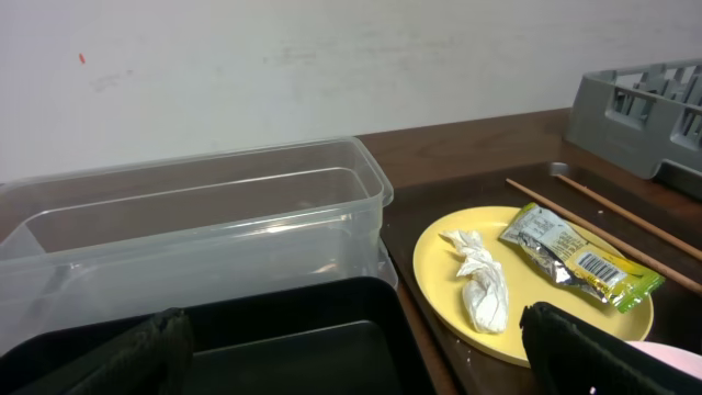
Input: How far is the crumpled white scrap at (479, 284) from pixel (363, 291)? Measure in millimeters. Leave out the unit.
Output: 94
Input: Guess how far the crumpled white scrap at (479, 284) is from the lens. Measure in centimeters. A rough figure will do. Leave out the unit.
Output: 28
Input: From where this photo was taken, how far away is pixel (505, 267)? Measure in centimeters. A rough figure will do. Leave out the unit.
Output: 33
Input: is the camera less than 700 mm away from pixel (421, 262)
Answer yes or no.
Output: yes
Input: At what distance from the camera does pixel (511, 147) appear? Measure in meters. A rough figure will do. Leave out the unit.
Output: 0.56
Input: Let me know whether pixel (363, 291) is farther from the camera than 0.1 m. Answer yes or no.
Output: yes
